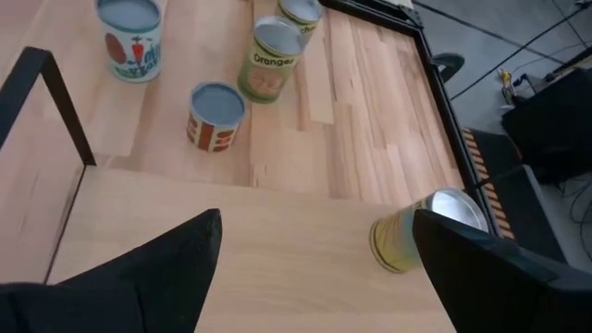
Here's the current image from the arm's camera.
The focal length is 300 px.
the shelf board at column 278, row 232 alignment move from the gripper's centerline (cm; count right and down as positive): -2.7, 11.7
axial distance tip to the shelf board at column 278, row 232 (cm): 17.5
